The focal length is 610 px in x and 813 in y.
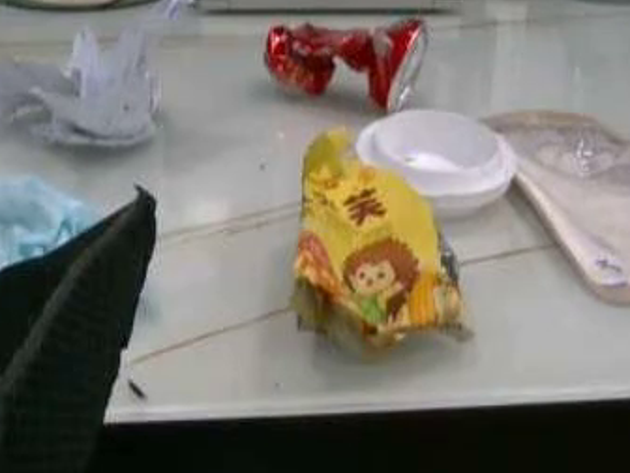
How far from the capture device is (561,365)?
0.804 feet

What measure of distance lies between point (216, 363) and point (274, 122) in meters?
0.221

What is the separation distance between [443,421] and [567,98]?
326 millimetres

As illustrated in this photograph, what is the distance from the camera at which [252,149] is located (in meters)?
0.412

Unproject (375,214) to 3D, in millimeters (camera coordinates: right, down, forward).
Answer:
(30, -8, 287)

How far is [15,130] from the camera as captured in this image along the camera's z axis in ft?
1.425

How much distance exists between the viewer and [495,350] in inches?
10.00

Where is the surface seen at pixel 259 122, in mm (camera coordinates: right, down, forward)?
(-39, -64, 447)

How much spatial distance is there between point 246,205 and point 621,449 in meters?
0.212

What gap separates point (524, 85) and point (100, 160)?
0.344 meters

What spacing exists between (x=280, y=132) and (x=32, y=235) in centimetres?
18.2

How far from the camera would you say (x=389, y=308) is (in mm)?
247

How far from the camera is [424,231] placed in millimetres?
272

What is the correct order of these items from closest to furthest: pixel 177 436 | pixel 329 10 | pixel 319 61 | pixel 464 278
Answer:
pixel 177 436 < pixel 464 278 < pixel 319 61 < pixel 329 10

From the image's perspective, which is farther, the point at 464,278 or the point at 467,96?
the point at 467,96

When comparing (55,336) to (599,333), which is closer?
(55,336)

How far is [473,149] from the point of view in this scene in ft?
1.238

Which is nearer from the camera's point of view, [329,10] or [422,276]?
[422,276]

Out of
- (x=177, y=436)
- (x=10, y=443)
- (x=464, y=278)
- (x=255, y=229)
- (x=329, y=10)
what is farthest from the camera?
(x=329, y=10)

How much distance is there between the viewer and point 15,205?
30.9cm

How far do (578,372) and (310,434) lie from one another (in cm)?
11.1

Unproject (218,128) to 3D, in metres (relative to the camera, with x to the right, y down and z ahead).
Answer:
(-0.068, -0.059, 0.439)

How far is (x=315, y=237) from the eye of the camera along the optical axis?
25.5cm
